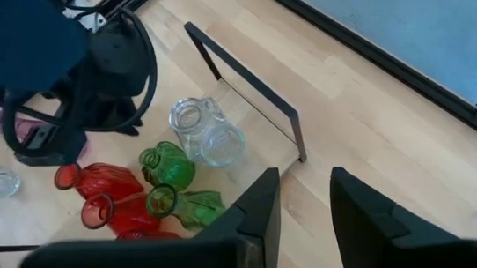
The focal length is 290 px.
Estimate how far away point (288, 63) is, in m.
0.537
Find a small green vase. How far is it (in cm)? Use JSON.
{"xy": [167, 167], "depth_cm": 37.5}
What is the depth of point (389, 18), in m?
1.509
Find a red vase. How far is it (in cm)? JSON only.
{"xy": [101, 178], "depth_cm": 38.4}
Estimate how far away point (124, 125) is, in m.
0.311
